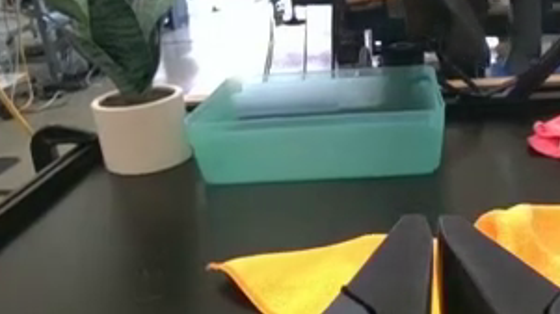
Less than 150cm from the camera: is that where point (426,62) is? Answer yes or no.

Yes

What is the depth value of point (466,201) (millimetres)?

Approximately 502mm

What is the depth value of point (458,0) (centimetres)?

Approximately 33cm

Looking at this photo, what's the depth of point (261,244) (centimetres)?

Approximately 49cm

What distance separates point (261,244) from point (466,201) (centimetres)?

Approximately 18cm

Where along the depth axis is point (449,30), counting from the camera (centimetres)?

Approximately 33cm

